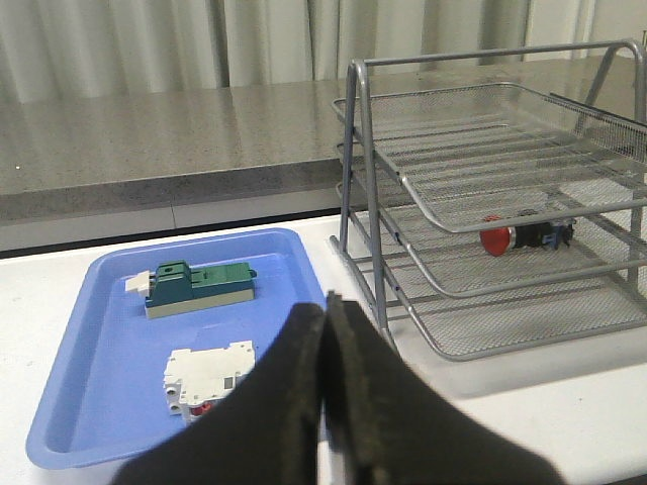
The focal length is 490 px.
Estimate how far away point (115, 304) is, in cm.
58.0
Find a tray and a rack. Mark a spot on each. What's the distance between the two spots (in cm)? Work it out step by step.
Tray: pixel (102, 411), depth ≈ 43.8 cm
Rack: pixel (457, 164), depth ≈ 55.0 cm
Difference in the image plane ≈ 41.2 cm
Depth difference = 55.0 - 43.8 = 11.2 cm
Total distance = sqrt(difference in the image plane^2 + depth difference^2) = sqrt(41.2^2 + 11.2^2) = 42.7 cm
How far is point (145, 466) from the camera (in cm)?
6.1
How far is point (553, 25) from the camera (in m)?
1.234
